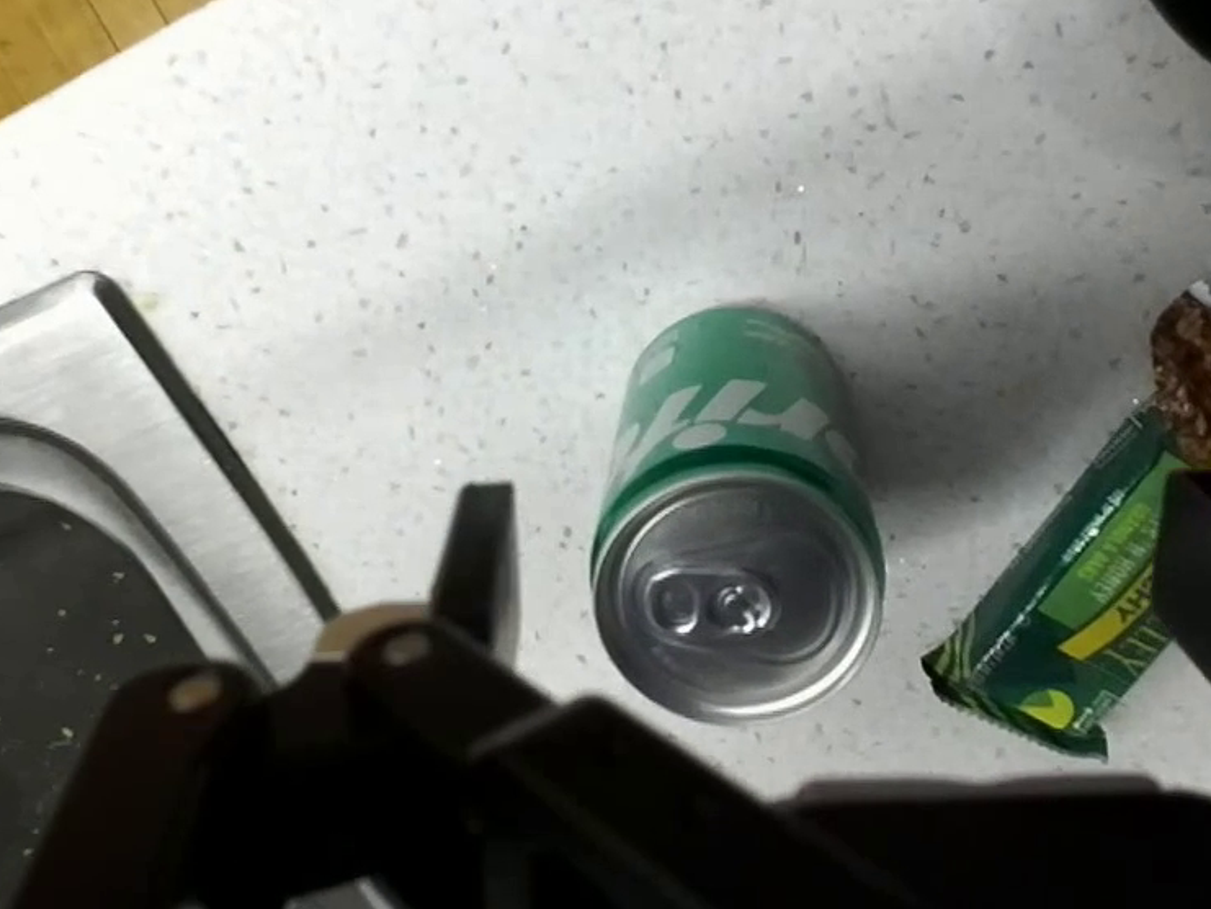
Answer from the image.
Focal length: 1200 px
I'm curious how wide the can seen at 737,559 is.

About 5.2 centimetres.

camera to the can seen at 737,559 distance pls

About 22.5 centimetres.

